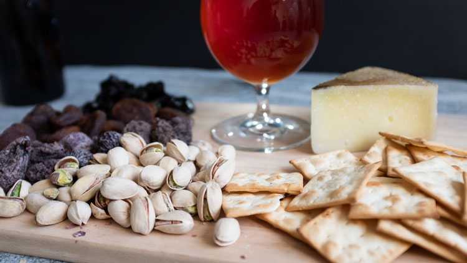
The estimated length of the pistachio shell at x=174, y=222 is 2 centimeters.
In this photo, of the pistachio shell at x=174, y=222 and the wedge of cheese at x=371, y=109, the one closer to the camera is the pistachio shell.
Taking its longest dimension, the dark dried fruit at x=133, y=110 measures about 3 centimeters.
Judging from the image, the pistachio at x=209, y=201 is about 2 centimeters long.
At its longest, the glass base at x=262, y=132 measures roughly 7 centimeters.
